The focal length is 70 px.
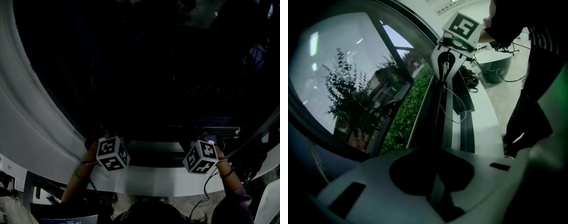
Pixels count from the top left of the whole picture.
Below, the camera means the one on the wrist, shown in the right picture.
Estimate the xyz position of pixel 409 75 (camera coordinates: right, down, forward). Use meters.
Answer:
(-0.180, -0.322, 0.540)

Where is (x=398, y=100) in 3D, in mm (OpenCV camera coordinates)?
(-225, -80, 446)

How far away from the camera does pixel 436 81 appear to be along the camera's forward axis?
18.4 centimetres

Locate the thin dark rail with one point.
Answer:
(442, 114)

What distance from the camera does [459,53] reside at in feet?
0.441

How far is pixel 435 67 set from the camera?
0.171 m

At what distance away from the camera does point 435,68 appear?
17.2cm

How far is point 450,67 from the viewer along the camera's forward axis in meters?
0.162

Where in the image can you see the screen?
[349,83]

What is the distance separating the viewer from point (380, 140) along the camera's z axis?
32.0 centimetres

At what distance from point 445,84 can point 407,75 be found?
47.2 cm

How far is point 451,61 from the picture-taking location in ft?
0.529

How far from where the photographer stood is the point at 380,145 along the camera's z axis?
12.34 inches
